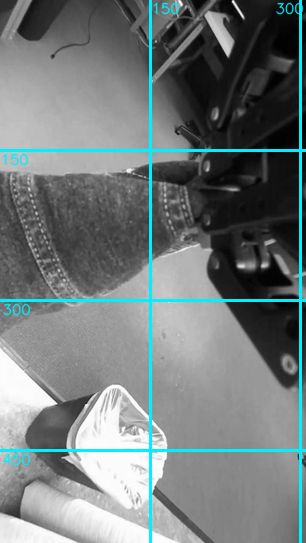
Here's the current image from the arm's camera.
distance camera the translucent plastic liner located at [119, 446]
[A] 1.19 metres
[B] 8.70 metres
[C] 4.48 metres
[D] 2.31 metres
[A]
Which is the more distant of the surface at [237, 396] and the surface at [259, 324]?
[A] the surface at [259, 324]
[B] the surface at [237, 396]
[B]
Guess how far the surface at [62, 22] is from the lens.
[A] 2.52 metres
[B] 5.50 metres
[A]
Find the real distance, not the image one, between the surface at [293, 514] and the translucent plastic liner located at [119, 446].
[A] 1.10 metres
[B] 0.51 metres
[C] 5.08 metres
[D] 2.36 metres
[D]
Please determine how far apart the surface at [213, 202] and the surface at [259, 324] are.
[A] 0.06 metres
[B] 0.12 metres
[A]
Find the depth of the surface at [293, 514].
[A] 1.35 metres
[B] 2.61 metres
[B]
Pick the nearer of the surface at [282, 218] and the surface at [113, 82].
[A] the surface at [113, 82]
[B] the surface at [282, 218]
[B]
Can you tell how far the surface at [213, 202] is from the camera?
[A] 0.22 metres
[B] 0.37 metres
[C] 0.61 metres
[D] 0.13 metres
[D]
